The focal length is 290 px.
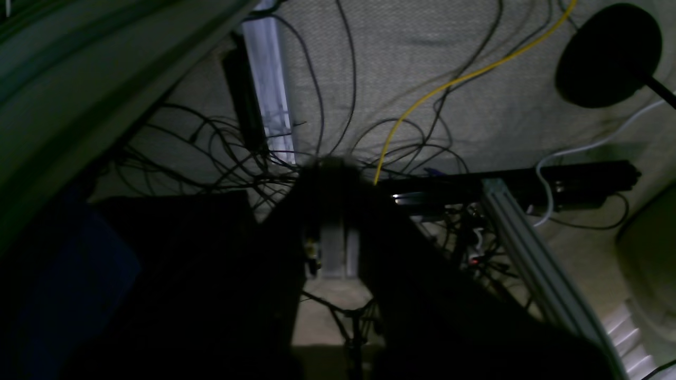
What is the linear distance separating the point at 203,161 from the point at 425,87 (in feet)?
1.911

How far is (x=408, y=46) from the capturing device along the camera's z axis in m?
0.574

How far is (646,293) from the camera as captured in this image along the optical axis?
34.59 inches

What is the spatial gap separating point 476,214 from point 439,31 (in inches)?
19.97

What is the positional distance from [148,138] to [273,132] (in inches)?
12.96

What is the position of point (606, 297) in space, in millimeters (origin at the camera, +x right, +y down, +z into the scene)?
(1200, 481, 1283)

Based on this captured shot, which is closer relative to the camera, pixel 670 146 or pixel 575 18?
pixel 575 18

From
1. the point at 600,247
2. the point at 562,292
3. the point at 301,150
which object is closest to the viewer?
the point at 562,292

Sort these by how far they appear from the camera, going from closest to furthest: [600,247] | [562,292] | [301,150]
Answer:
[562,292] → [301,150] → [600,247]

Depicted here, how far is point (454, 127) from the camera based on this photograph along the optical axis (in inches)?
27.62

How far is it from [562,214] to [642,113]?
0.345 meters

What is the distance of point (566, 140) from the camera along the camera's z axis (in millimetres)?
731

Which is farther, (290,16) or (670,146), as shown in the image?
(670,146)

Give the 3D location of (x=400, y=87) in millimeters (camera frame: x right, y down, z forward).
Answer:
(133, -226, 633)

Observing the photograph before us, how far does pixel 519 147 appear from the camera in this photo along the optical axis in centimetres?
74.3

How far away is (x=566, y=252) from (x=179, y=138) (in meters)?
1.309

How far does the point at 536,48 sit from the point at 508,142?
0.227 metres

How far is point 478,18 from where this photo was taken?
0.541m

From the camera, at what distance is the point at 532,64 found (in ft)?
1.966

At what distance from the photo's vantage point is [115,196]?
0.839 m

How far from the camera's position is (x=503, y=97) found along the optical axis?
0.651 metres

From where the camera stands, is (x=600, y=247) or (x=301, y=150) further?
(x=600, y=247)

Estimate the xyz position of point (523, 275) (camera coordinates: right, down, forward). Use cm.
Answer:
(38.9, 17.9, 60.7)
